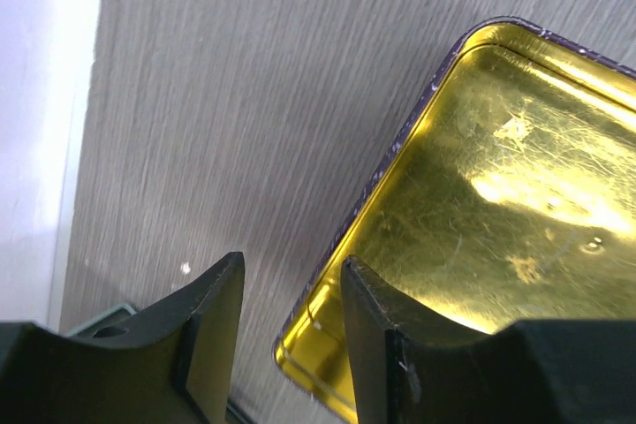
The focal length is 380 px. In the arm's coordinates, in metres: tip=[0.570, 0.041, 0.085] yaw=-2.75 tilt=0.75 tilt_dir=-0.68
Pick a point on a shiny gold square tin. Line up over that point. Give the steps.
Shiny gold square tin: at (511, 221)
Going straight down, the gripper lands at: (341, 224)
Offset right in the picture ≈ 0.082 m
Offset up in the picture ≈ 0.009 m
Picture right, in the arm's axes = (cos(yaw), sin(yaw)) = (cos(-2.75), sin(-2.75)) = (-0.924, -0.382)
Picture up, in the arm's axes = (-sin(yaw), cos(yaw)) = (0.382, -0.924)
Move = offset right * picture right + offset up * picture up = 0.082 * (-0.924, -0.382) + 0.009 * (0.382, -0.924) = (-0.072, -0.040) m
Goal = tip + move = (0.570, 0.041) + (-0.072, -0.040) = (0.498, 0.001) m
Distance to move = sqrt((-0.072)^2 + (-0.040)^2) = 0.082 m
Lined up before moving (within 0.02 m)? 0.082 >= 0.02, so no
